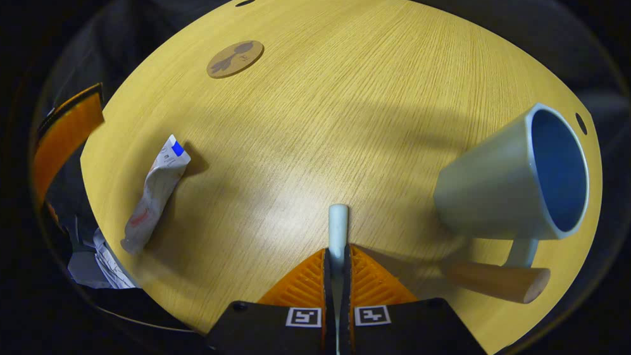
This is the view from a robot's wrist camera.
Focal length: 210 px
Using depth, how far is the surface at (422, 238) from the cup located at (500, 194)?
1) 3.4 inches
2) 6.9 inches
3) 4.8 inches
4) 2.4 inches
Answer:
1) 3.4 inches
How far off is the cup located at (500, 194) from whoever took this picture?
1) 2.6 inches
2) 5.4 inches
3) 11.2 inches
Answer:
1) 2.6 inches
depth of the toothbrush located at (338, 226)
1) 25.0 inches
2) 9.4 inches
3) 5.7 inches
4) 15.3 inches
Answer:
3) 5.7 inches
